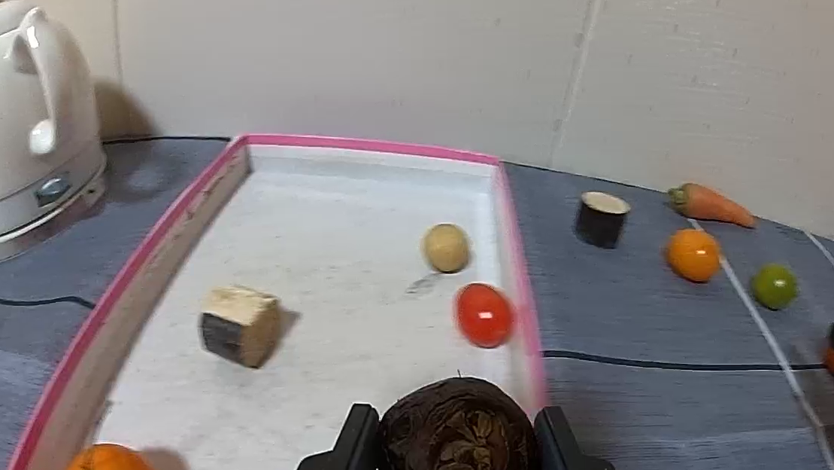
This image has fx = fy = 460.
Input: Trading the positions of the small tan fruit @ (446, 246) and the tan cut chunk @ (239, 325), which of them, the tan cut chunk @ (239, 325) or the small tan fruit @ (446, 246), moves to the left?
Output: The small tan fruit.
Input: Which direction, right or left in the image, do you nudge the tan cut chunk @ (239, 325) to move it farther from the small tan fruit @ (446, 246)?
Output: Left.
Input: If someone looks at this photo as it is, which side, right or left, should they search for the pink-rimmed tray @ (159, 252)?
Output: Left.
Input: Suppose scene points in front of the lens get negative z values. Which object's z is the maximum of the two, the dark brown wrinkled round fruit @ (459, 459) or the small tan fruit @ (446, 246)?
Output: The dark brown wrinkled round fruit.
